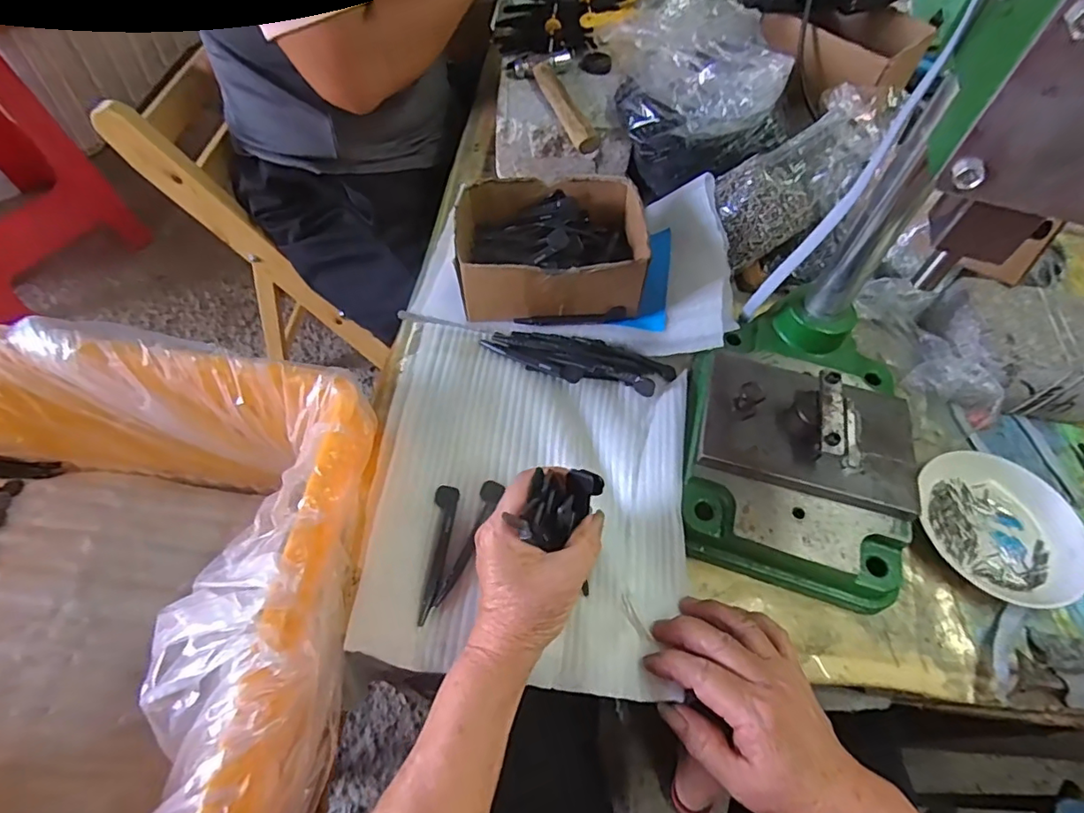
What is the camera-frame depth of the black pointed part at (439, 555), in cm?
38.6
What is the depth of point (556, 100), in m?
0.552
